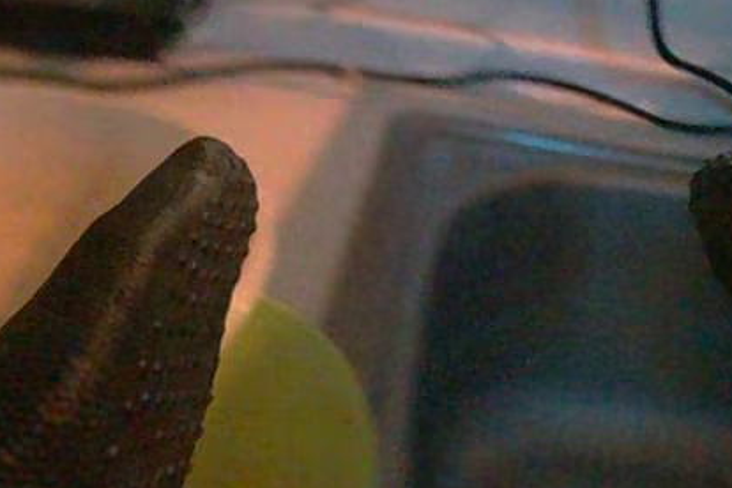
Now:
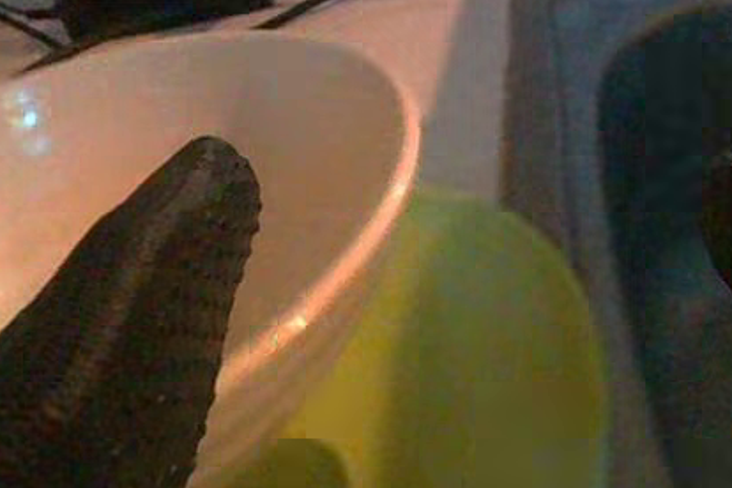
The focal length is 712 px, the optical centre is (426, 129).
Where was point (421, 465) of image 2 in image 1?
out of view
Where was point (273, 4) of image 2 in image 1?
[162, 63]
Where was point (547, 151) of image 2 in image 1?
[381, 281]
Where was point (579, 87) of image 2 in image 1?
[425, 227]
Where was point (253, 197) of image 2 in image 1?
on the gripper
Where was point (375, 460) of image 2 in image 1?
out of view
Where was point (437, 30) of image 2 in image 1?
[311, 135]
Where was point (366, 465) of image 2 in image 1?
out of view
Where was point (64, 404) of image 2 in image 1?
on the gripper
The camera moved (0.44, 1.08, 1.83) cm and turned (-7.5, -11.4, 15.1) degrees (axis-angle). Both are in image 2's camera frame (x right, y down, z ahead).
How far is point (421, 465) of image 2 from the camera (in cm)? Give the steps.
In image 1: out of view, so can't triangulate
Estimated depth ≈ 15.5 cm
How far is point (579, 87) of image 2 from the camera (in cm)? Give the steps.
In image 1: (425, 227)
Lens distortion: small
With the camera's turn undone = (425, 227) rotated by (7.5, 11.4, -15.1) degrees = (580, 113)
Disparity in y = 113 - 87 = 26 px
Pixels from centre = 113 - 129 = -16 px
Depth = (focal length × move down - pixels from centre × move ahead) / disparity = (712 × 1.08 - (-16) × 1.83) / 26 = (768.96 - (-29.28)) / 26 = 798.24 / 26 = 30.7 cm
